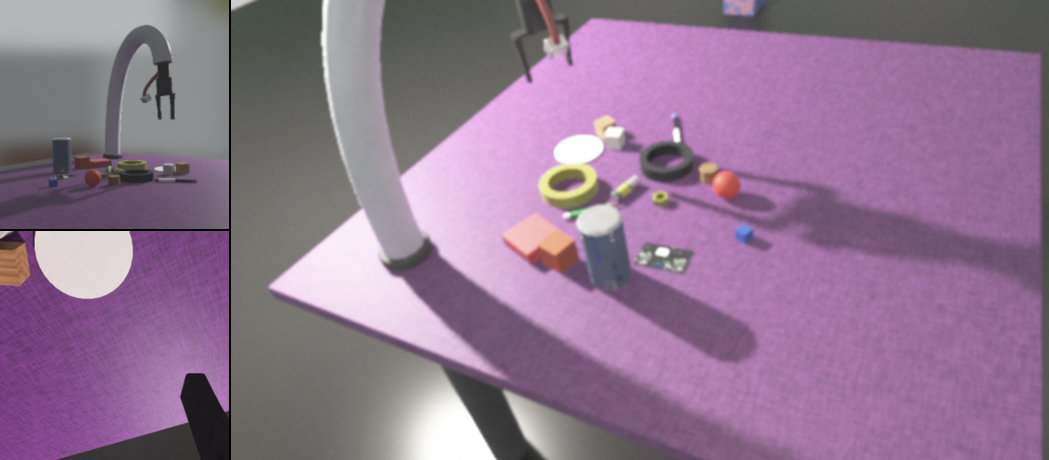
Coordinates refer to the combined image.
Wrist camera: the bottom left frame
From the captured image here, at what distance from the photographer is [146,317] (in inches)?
10.84

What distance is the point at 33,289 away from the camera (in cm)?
25.5

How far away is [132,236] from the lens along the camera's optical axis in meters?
0.223

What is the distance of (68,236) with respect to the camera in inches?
8.65

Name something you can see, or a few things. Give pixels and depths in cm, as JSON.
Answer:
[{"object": "cube", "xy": [4, 262], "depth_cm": 20.6}, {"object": "coaster", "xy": [83, 247], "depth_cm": 22.5}]

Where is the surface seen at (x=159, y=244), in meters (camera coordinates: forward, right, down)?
(0.227, 0.044, -0.101)

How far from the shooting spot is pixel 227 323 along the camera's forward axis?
28.0cm

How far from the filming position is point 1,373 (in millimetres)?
329

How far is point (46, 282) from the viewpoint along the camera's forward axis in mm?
250

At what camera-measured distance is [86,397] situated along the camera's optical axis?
0.358 metres
